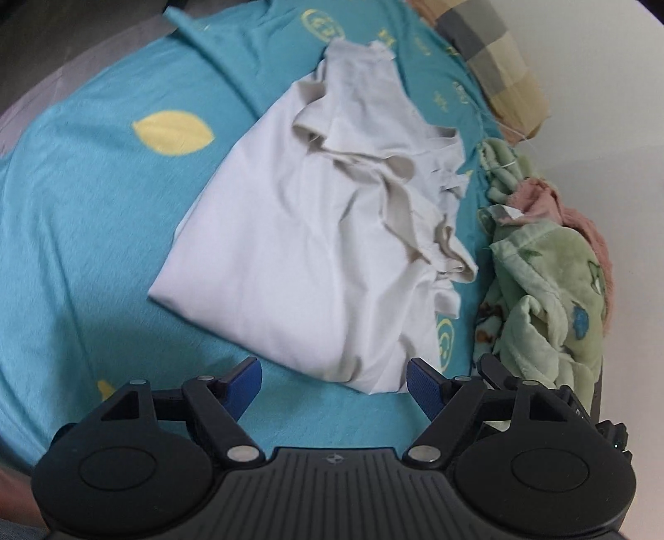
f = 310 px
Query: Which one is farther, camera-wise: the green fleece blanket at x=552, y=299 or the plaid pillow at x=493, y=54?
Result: The plaid pillow.
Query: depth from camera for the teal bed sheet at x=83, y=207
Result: About 13.6 centimeters.
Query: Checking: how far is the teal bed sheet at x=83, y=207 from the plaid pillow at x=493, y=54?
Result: About 112.5 centimeters.
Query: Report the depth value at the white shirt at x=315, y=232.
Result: About 22.7 centimeters.
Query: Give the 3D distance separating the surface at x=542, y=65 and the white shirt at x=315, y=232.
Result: About 131.3 centimeters.
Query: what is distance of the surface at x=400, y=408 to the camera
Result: About 31.4 centimeters.
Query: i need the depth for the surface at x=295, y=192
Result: About 21.6 centimeters.
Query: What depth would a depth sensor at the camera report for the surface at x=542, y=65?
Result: About 77.1 centimeters.
